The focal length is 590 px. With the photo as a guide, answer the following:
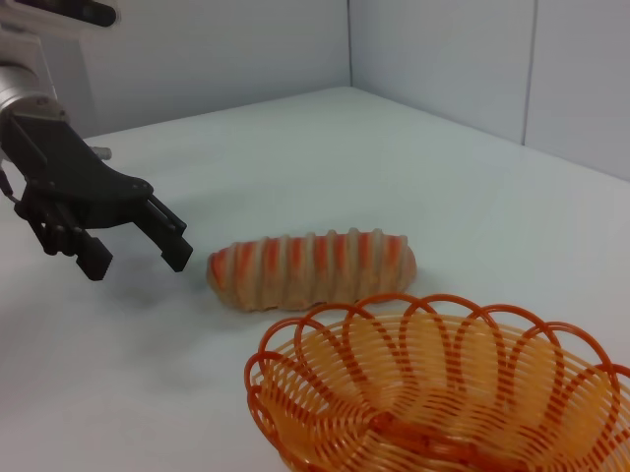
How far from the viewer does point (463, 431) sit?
0.30 meters

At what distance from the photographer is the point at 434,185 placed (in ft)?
1.94

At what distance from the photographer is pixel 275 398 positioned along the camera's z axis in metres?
0.31

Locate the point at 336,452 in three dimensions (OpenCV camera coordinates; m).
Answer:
(0.007, 0.105, 0.291)

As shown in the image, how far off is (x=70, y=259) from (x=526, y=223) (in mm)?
388

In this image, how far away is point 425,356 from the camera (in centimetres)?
33.9

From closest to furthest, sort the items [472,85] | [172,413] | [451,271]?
1. [172,413]
2. [451,271]
3. [472,85]

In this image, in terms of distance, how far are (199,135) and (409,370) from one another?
1.868 feet

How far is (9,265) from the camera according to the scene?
1.685 feet

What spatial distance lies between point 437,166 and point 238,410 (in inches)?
15.35

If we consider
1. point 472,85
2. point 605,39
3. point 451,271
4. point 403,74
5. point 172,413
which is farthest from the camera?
point 403,74

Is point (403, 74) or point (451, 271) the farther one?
point (403, 74)

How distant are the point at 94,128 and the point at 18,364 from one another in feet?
1.91

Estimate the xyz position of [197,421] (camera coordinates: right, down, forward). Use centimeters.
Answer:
(-6.8, 10.1, 32.8)

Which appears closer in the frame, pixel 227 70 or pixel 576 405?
pixel 576 405

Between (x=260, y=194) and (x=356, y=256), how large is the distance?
0.769ft

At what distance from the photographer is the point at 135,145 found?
0.80 metres

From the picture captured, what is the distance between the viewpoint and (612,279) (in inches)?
16.41

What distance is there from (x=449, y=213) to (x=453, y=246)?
6.0 centimetres

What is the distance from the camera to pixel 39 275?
19.39 inches

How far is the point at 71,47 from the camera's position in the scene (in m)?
0.84

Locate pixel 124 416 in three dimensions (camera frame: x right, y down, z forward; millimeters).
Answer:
(-110, 100, 337)

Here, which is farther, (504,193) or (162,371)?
(504,193)
